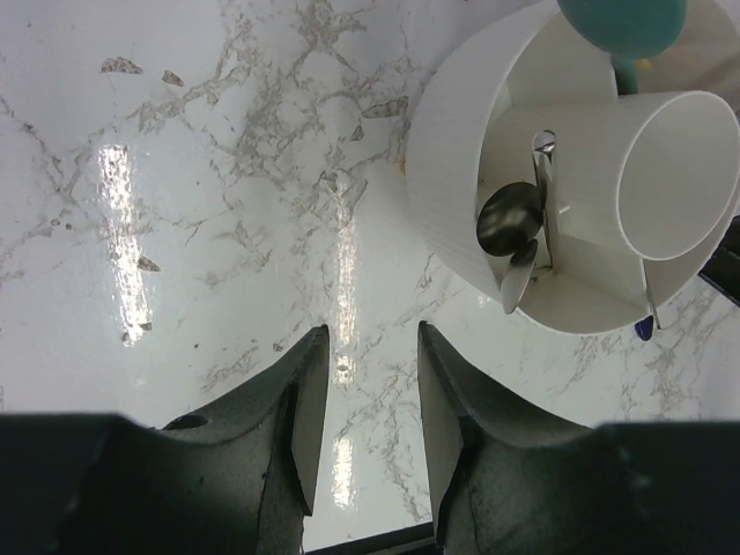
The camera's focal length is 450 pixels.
Seen from the camera, the spot at pixel [187, 331] lies at a depth of 24.5 cm.
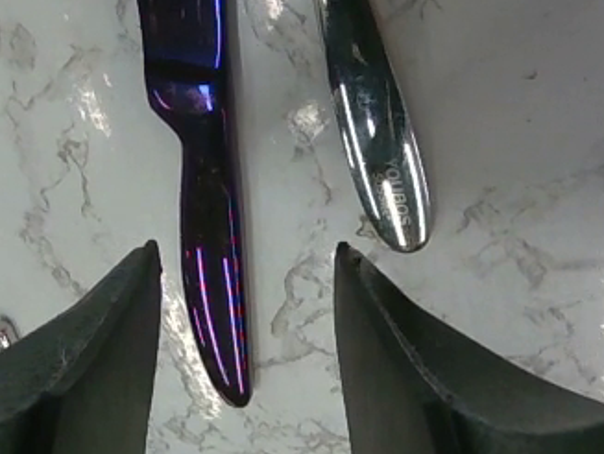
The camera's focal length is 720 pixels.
Seen from the camera, the spot at pixel [252, 213] lies at a depth of 17.7 cm.
